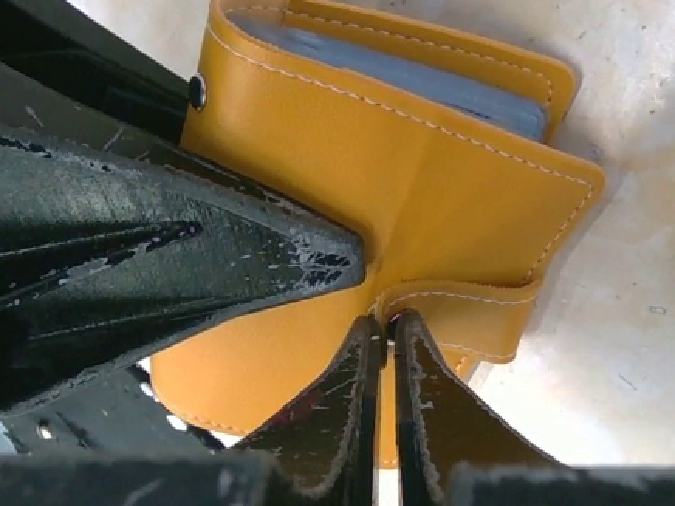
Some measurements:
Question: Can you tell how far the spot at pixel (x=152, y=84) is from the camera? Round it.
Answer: 13 cm.

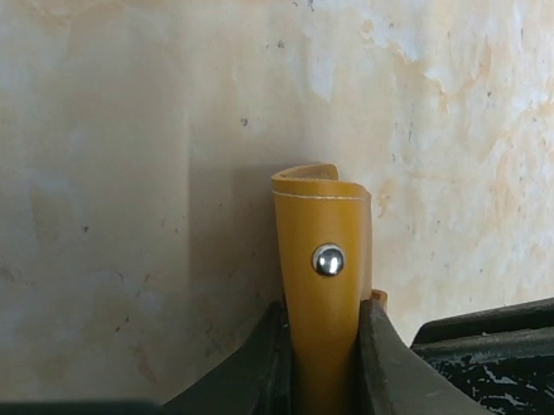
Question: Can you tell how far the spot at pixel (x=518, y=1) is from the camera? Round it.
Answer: 29 cm.

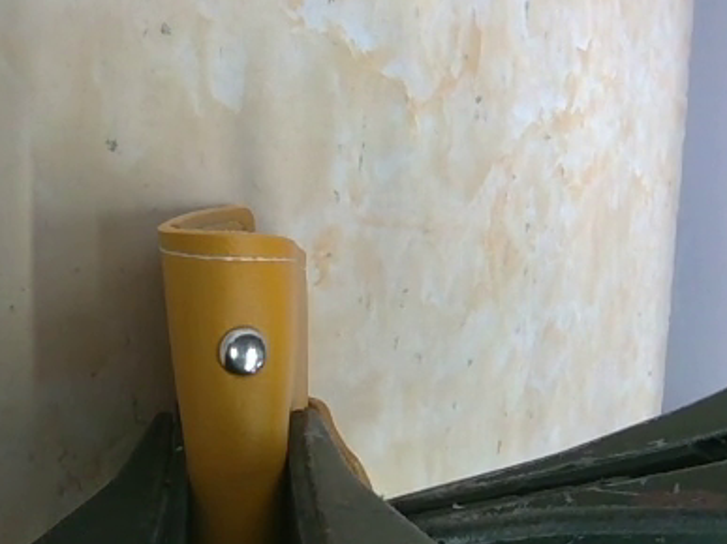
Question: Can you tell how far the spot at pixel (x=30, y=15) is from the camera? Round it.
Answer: 12 cm.

